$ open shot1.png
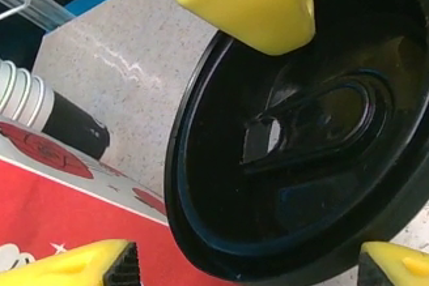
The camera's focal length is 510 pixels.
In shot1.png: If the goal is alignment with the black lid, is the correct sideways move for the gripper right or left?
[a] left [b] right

b

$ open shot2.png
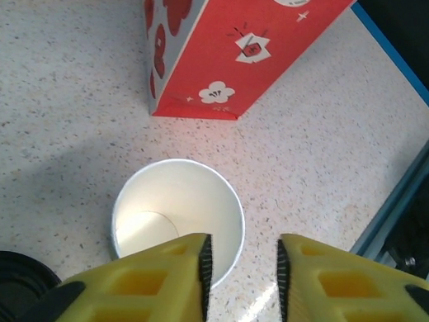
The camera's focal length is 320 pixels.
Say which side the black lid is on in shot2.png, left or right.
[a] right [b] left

b

